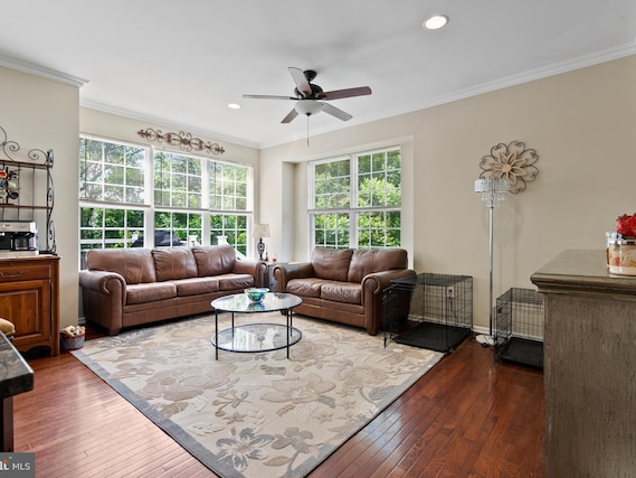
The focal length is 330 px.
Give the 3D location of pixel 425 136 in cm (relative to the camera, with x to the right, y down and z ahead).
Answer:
(135, -130, 421)

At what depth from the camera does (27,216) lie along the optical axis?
11.1 feet

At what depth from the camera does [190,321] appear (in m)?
4.17

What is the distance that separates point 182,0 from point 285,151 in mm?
3507

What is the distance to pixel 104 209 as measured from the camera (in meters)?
4.46

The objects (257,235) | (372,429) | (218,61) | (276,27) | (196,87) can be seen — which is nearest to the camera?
(372,429)

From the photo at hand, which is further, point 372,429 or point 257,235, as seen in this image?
point 257,235

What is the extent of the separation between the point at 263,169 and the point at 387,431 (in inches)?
200

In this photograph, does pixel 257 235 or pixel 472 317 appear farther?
pixel 257 235

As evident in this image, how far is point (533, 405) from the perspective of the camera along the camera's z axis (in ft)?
7.37

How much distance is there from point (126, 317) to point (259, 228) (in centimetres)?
251

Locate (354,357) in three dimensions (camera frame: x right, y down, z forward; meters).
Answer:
(0.34, 1.08, 3.03)

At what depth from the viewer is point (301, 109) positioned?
10.9 ft

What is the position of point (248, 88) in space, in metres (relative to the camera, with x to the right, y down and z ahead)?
(-0.80, -1.72, 3.81)

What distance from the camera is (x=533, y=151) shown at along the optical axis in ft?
11.4

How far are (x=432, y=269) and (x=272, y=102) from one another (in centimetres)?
290

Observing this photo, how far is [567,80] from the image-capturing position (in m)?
3.28

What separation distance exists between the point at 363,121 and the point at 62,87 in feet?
11.8

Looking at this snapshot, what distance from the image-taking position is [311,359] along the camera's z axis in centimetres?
296

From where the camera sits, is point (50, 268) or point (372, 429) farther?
point (50, 268)

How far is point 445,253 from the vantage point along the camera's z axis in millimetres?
4076

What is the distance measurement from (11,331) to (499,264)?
4189 millimetres

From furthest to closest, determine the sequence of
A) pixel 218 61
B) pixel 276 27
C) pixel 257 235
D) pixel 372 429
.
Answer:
1. pixel 257 235
2. pixel 218 61
3. pixel 276 27
4. pixel 372 429
